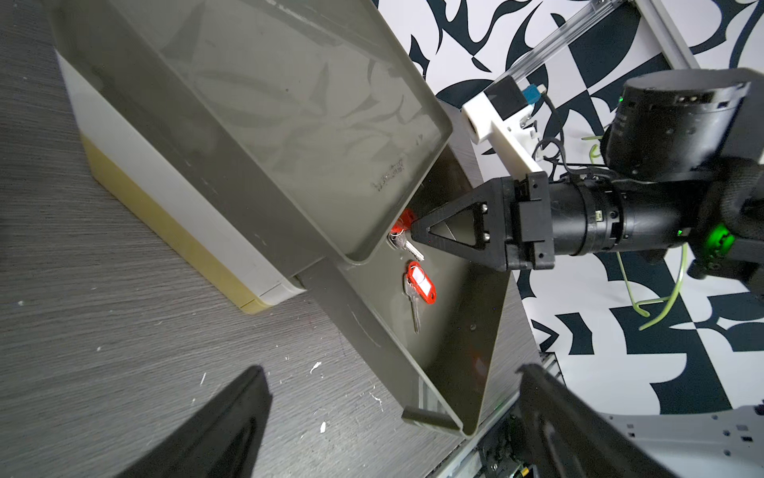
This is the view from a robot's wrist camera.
Do I correct left or right to get aligned with the red tag at (420, 281)?
right

How far should I advance the hand so its fingertips are level with the red tag at (420, 281), in cm?
15.3

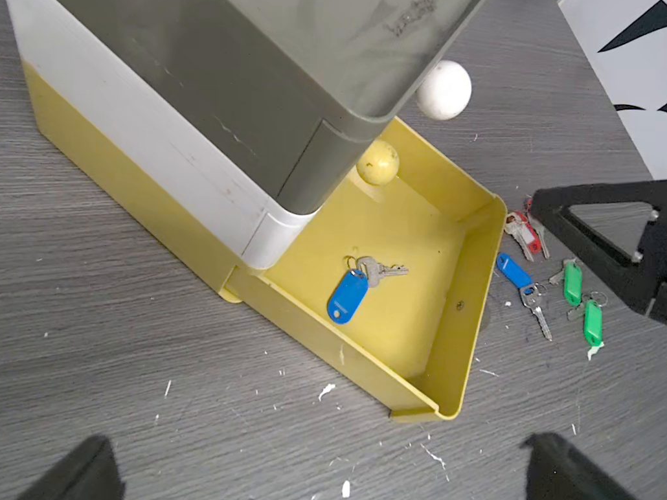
Do I correct left or right to get aligned with the blue tag at (352, 287)?
right

How far should I advance the hand so its fingertips are level with the blue tag at (352, 287), in cm?
23.6

